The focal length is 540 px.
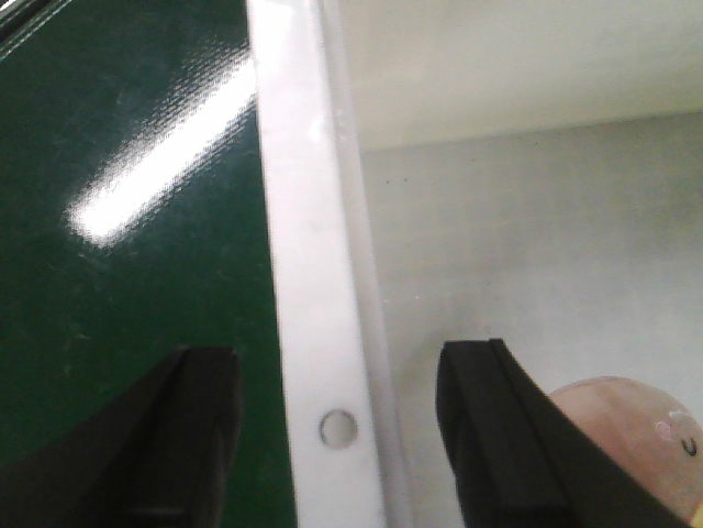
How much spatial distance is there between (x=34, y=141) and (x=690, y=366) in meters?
0.402

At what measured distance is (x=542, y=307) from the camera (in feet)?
0.995

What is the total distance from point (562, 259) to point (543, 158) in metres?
0.061

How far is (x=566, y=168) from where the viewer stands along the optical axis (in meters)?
0.322

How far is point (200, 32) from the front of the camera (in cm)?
35.7

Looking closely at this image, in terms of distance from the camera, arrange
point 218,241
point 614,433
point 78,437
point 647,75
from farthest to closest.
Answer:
point 218,241 > point 647,75 > point 614,433 > point 78,437

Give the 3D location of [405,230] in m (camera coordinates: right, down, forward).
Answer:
(0.040, -0.005, 0.314)

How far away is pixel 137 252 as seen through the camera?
325mm

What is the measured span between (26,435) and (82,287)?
0.085m

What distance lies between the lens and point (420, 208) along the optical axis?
317 millimetres

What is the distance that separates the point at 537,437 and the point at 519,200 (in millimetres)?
254

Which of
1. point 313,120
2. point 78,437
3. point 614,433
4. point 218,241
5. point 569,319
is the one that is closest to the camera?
point 78,437

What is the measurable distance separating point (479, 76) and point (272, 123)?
0.566ft

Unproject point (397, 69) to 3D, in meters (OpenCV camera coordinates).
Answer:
(0.026, -0.073, 0.236)

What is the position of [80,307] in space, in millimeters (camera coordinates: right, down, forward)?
(-149, 40, 318)

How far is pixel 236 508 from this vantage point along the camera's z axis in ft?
0.985

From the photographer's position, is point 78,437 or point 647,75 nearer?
point 78,437

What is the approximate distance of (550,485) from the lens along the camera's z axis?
0.239ft

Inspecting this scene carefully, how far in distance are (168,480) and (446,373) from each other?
5.4cm

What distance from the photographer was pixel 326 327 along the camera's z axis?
96 mm

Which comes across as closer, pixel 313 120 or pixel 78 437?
pixel 78 437

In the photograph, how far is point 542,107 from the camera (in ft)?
0.966

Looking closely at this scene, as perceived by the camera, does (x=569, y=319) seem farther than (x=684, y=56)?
Yes
